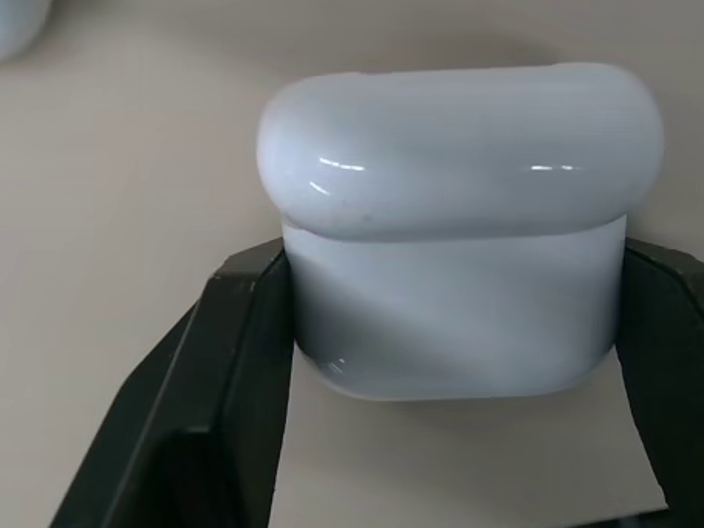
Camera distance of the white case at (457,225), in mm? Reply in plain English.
Close to 75 millimeters.

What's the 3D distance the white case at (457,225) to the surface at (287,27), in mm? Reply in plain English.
Around 39 millimeters, point to point.

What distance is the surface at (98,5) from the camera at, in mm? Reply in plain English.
91 millimeters or so.

